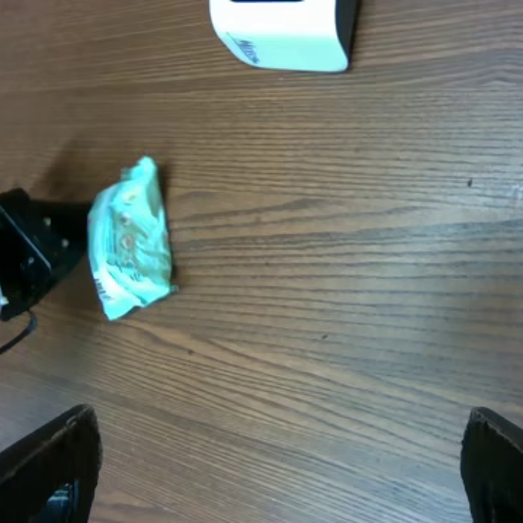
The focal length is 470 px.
Is the white rounded barcode scanner at (x=291, y=35) within a radius of 0.1 m around the gripper fingertips?
No.
